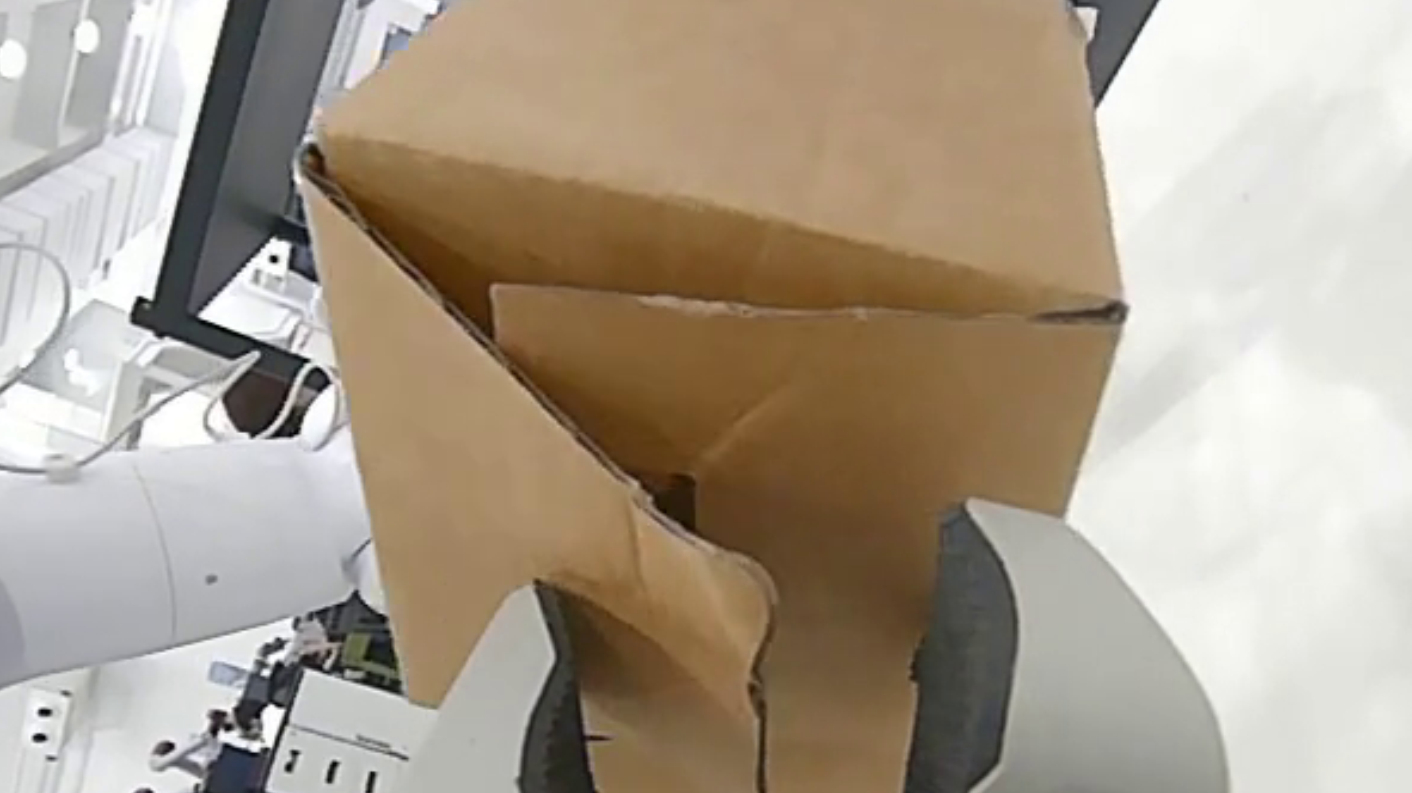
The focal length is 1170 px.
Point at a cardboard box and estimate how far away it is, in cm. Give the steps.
Position in the image: (717, 254)
Edge pixels: (352, 426), (1121, 307)
Size in pixels = sqrt((1121 - 352)^2 + (426 - 307)^2) = 778 px
Actual size: about 8.4 cm
Depth = focal length * actual size / size in pixels = 1170 * 8.4 / 778 = 12.6 cm
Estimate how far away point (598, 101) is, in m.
0.123
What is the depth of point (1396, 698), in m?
0.334
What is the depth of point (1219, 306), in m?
0.463
